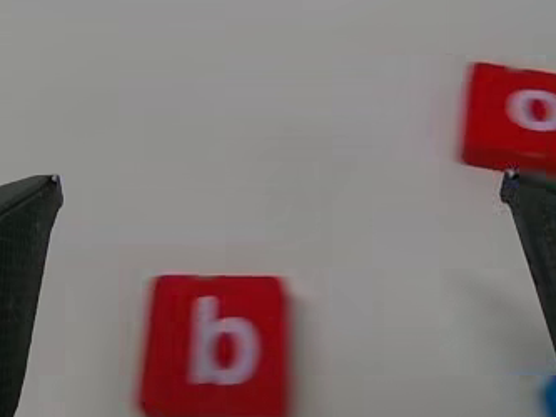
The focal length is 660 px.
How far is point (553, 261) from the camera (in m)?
0.090
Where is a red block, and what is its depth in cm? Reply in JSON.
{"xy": [216, 351], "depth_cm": 13.8}
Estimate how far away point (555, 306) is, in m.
0.090
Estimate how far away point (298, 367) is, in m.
0.145
